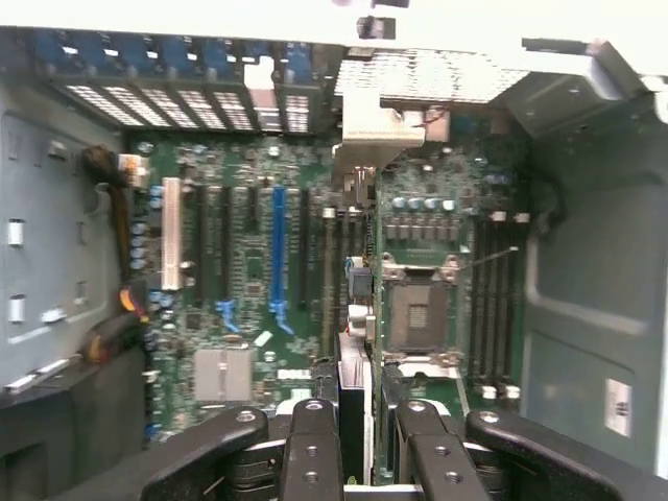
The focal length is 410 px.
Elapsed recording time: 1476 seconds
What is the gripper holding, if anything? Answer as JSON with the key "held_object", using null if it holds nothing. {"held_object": "circuit card"}
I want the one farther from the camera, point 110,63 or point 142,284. Point 142,284
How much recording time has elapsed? 1476 seconds
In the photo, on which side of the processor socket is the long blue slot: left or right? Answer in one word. Left
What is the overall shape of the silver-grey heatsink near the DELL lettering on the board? Roughly square
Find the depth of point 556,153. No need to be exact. About 309 millimeters
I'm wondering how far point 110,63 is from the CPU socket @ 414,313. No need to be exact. About 267 millimeters
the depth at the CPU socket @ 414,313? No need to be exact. About 338 millimeters
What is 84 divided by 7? 12
